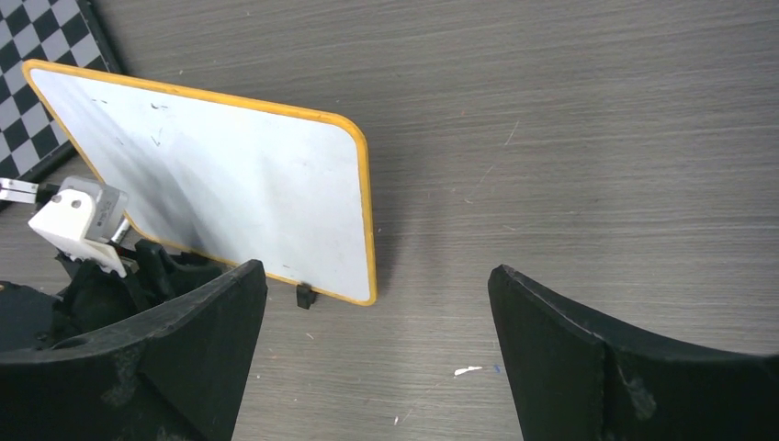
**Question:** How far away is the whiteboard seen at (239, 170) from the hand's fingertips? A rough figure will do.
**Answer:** Roughly 205 millimetres.

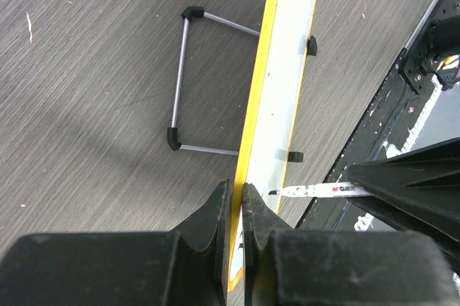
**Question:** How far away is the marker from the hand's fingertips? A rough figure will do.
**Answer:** Roughly 85 millimetres.

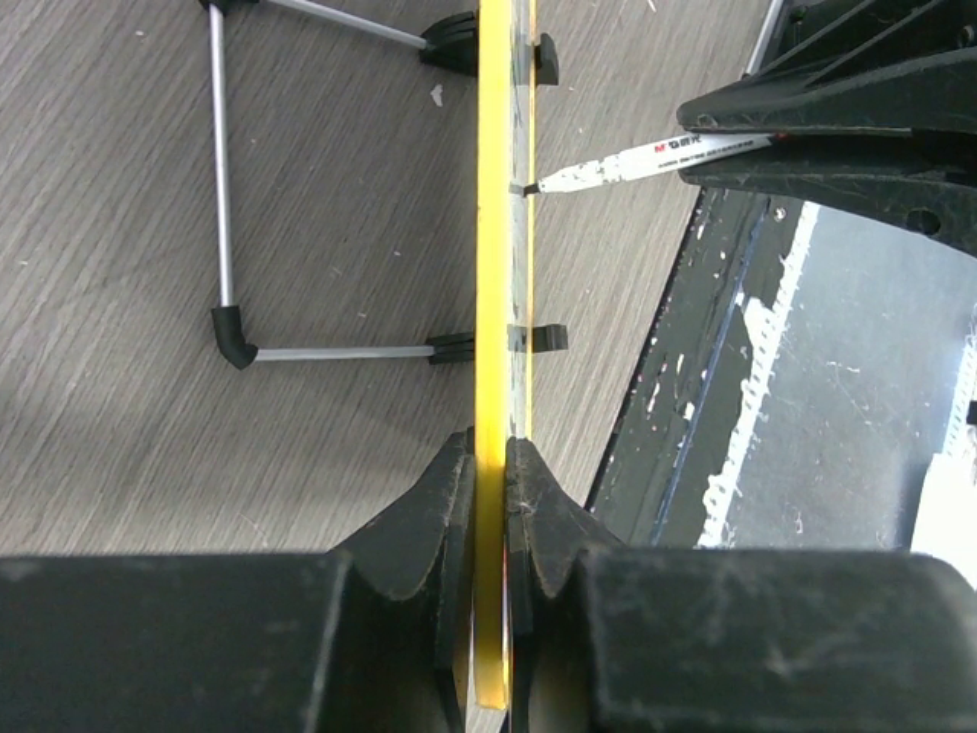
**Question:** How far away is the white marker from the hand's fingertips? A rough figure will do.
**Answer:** Roughly 127 millimetres.

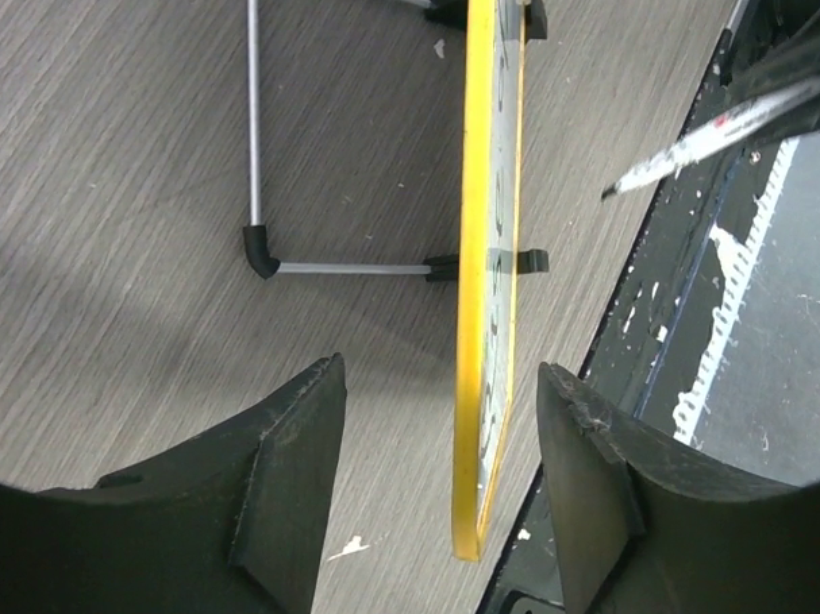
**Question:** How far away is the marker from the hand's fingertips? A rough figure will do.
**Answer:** Roughly 139 millimetres.

